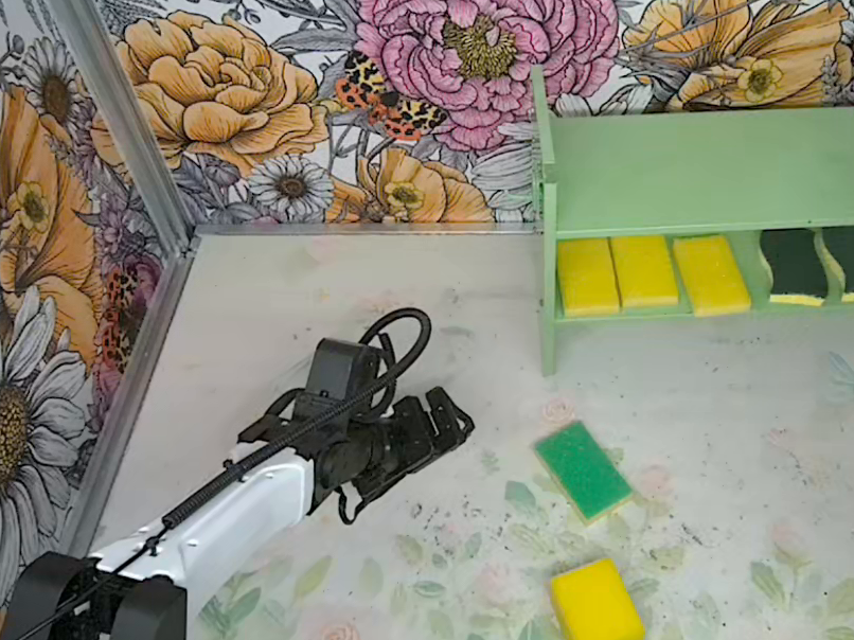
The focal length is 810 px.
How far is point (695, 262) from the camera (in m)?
1.01
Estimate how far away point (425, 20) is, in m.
1.03
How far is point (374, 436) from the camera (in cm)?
76.4
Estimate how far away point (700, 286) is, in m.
0.98
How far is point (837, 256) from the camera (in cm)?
101.8
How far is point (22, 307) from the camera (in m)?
0.90
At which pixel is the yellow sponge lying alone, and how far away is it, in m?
(601, 622), 0.833 m
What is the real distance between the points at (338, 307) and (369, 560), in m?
0.39
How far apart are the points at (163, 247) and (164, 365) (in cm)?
25.5
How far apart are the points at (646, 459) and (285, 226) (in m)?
0.70
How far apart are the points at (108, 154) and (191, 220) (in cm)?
19.8
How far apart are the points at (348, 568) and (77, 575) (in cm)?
47.9
